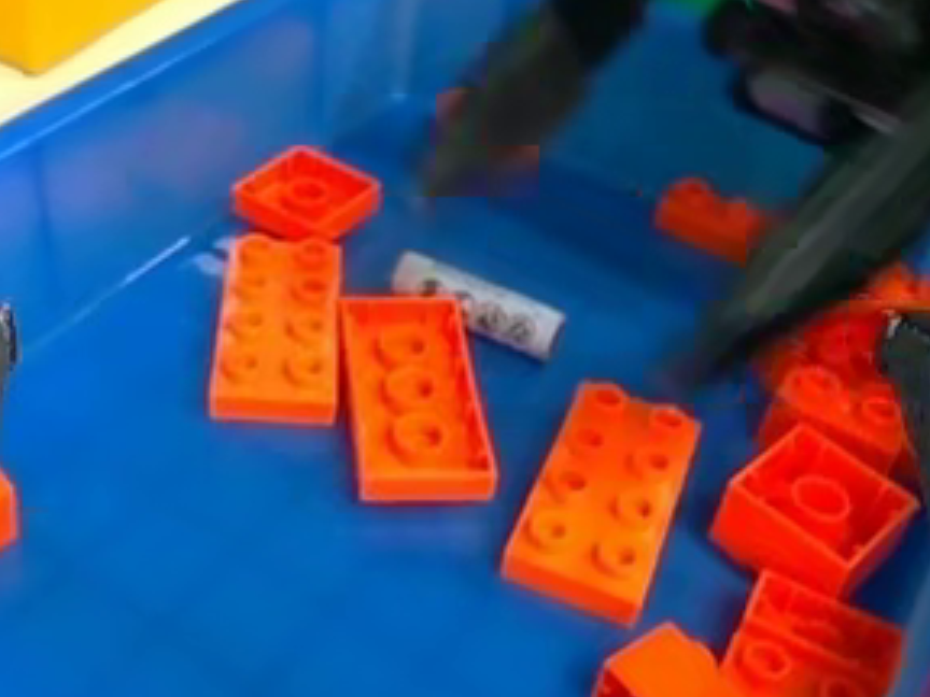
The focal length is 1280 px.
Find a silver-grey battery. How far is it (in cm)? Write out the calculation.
Position in the image: (502, 314)
Edges: (394, 269), (557, 339)
Apparent span = sqrt((557 - 394)**2 + (339 - 269)**2) = 177 px
True span ~ 4.8 cm
Distance = focal length * true span / apparent span = 1280 * 4.8 / 177 = 34.7 cm
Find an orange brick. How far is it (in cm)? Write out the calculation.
Position in the image: (602, 508)
Edges: (539, 476), (669, 524)
Apparent span = sqrt((669 - 539)**2 + (524 - 476)**2) = 139 px
True span ~ 3.0 cm
Distance = focal length * true span / apparent span = 1280 * 3.0 / 139 = 27.6 cm
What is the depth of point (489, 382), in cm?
32.3
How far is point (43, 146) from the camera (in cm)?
29.4
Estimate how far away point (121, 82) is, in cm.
31.4
